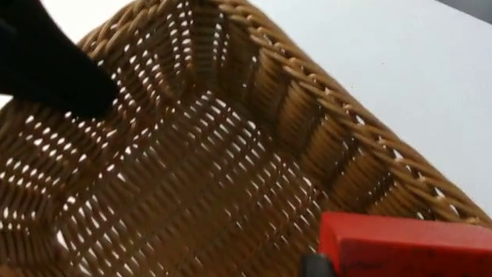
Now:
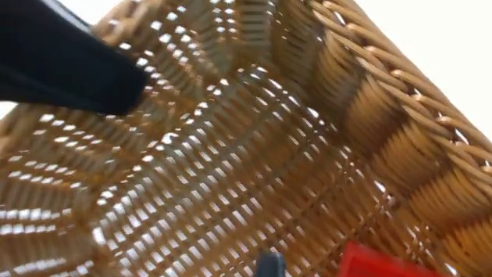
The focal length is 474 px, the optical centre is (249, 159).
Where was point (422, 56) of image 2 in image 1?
hidden
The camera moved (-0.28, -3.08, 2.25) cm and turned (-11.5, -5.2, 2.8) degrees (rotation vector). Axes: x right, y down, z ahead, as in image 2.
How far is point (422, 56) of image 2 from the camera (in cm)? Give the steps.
Match in image 1: hidden, so can't triangulate
Depth by eye ≈ 36.5 cm
